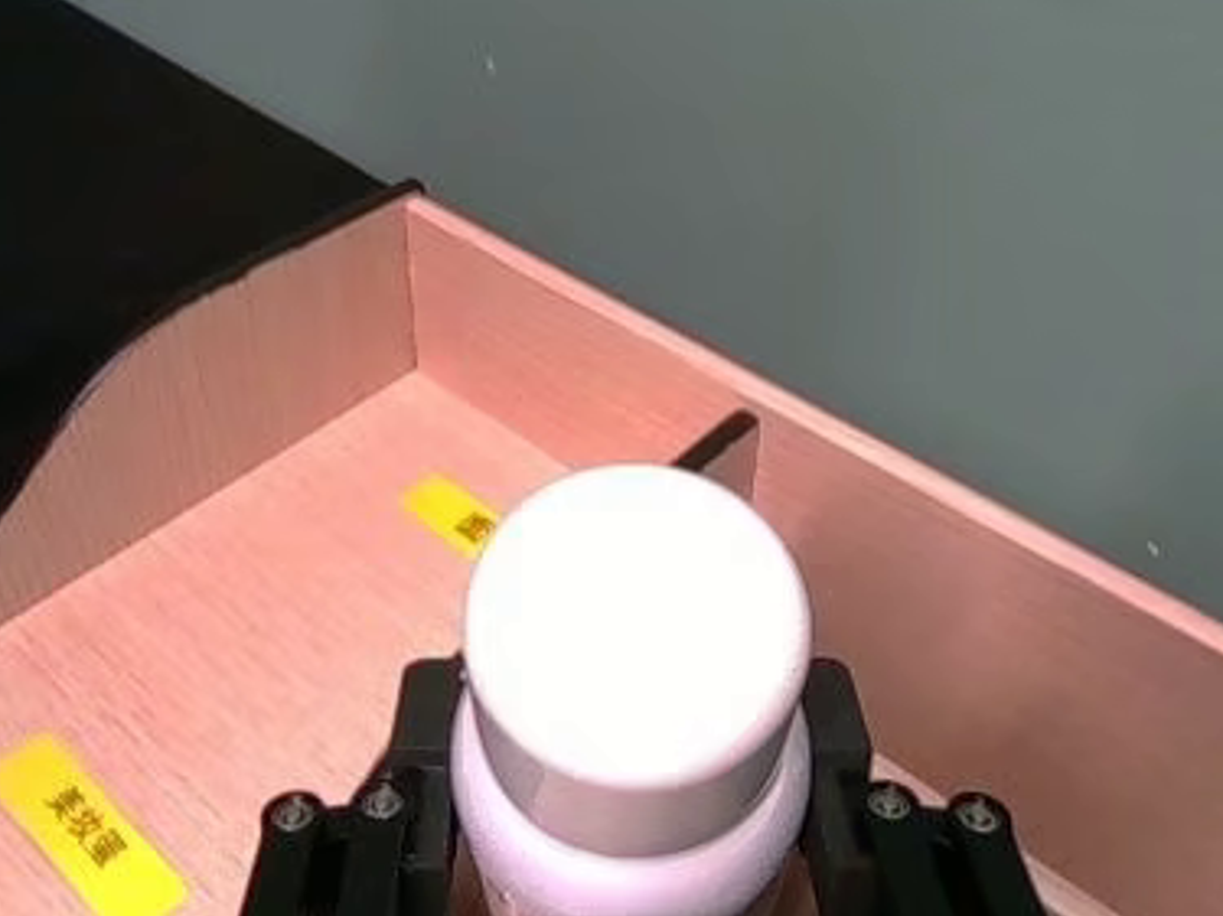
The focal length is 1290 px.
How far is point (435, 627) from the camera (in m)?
0.28
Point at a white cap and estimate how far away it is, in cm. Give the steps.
Location: (634, 611)
Edges: (639, 467), (639, 852)
Apparent size = 852 - 467 = 385 px
Actual size ~ 3.8 cm
Distance from the camera = focal length * actual size / apparent size = 1290 * 3.8 / 385 = 12.7 cm
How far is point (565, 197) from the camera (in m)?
0.51
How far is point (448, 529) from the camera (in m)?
0.30
